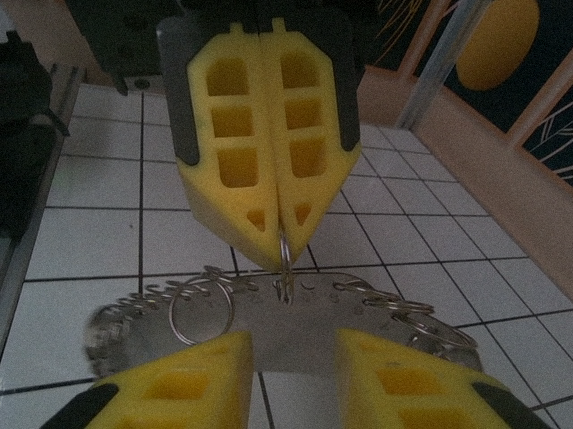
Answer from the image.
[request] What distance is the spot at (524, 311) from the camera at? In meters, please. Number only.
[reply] 0.480
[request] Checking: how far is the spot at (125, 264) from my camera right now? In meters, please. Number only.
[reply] 0.358
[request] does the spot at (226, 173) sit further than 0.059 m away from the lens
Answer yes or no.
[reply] Yes.
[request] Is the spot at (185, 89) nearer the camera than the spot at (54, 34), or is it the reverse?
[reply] spot at (185, 89)
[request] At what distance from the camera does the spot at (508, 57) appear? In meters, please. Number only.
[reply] 0.673
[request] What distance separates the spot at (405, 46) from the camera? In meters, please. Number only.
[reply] 0.766
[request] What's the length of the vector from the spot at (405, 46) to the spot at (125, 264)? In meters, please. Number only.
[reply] 0.724
